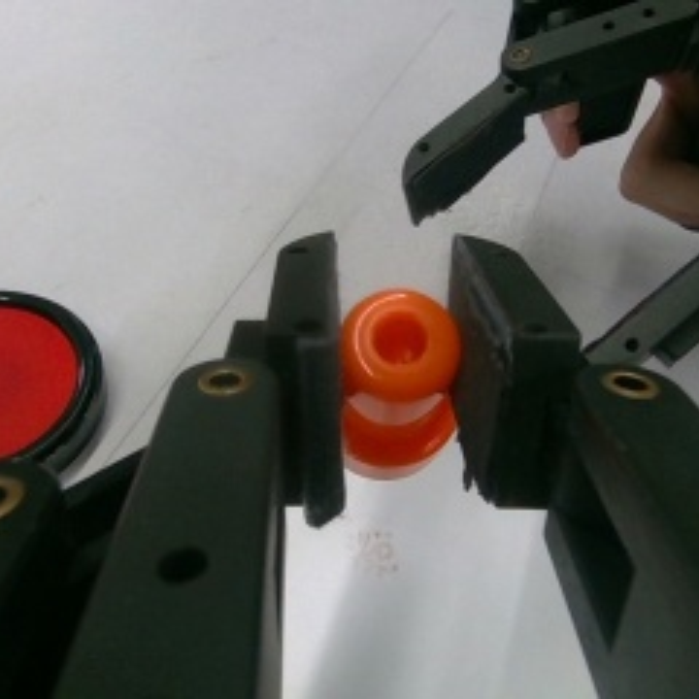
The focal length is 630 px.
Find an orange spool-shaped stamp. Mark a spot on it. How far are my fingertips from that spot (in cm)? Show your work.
Where the fingertips would meet: pixel (377, 322), depth ≈ 10.8 cm
Orange spool-shaped stamp: pixel (397, 333), depth ≈ 10.5 cm
Forward = object depth − fingertip depth = 10.5 − 10.8 = -0.3 cm
Right of the fingertips ≈ 0.3 cm
Down from the fingertips ≈ 0.2 cm
Total distance = √(forward² + right² + down²) = √((-0.3)² + 0.3² + 0.2²) = 0.5 cm
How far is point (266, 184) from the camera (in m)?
0.270
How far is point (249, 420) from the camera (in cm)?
7.1
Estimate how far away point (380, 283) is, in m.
0.248
